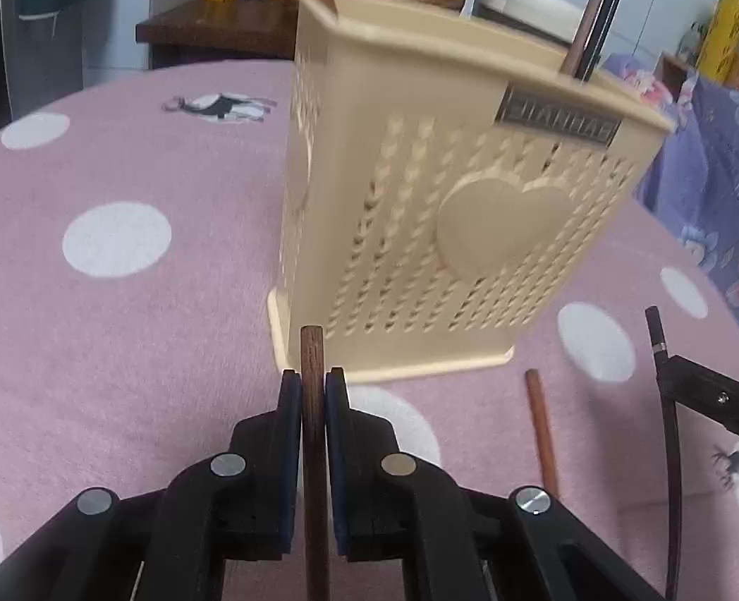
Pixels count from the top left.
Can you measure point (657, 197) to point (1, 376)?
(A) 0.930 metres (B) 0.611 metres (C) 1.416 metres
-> A
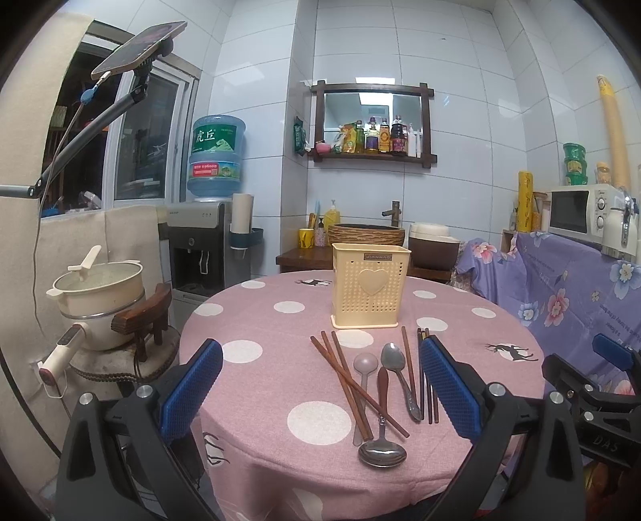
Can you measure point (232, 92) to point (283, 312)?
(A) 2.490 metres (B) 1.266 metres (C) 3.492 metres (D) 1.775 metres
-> B
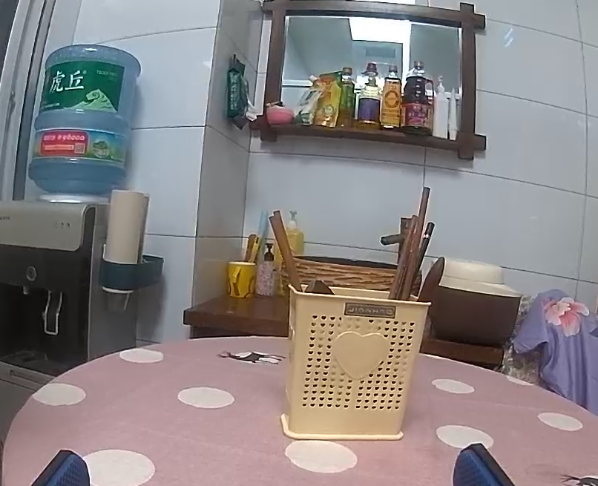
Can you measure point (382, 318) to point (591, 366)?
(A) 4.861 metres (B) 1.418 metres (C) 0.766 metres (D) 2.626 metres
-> C
